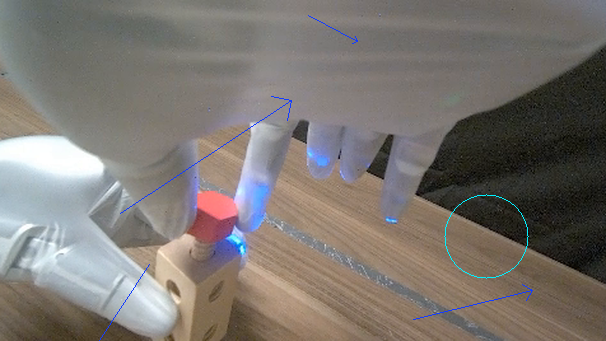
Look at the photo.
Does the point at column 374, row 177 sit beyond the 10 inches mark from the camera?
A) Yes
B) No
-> A) Yes
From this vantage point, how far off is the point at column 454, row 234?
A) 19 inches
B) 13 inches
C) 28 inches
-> A) 19 inches
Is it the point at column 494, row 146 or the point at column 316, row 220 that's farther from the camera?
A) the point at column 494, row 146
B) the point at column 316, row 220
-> A) the point at column 494, row 146
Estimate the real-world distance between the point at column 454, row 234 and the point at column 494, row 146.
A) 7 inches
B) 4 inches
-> A) 7 inches
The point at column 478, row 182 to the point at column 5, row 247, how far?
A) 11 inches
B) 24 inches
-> B) 24 inches
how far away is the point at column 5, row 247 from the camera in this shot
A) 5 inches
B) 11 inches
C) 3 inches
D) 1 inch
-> A) 5 inches
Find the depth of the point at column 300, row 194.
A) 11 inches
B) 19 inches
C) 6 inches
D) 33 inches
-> B) 19 inches
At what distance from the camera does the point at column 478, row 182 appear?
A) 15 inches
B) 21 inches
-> B) 21 inches
